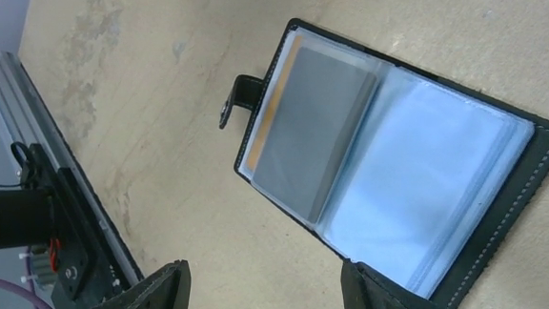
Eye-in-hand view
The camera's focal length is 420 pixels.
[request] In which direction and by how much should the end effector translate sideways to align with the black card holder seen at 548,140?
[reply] Measured left/right from the fingertips, the black card holder seen at 548,140 sits 10.9 cm to the right.
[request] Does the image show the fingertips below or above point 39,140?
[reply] The fingertips appear below point 39,140 in the image.
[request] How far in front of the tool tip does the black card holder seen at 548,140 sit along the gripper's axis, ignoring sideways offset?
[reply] Measured along the approach axis, the fingertips are short of the black card holder seen at 548,140 by 3.6 cm.
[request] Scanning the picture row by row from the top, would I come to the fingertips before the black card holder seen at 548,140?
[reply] No.
